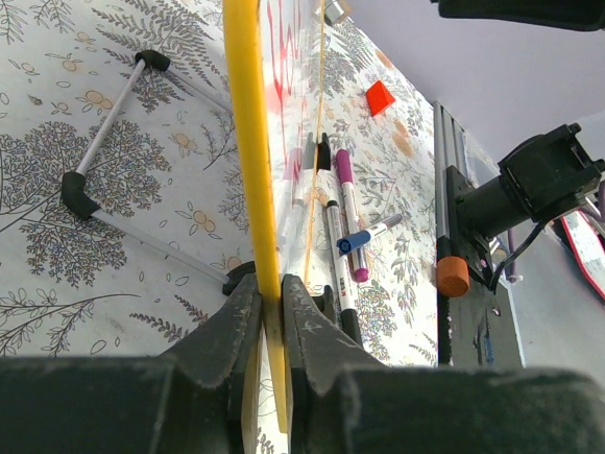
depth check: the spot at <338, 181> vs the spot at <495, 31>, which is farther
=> spot at <495, 31>
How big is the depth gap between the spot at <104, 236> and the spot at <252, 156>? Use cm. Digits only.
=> 13.3
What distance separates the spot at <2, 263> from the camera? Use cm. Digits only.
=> 18.0
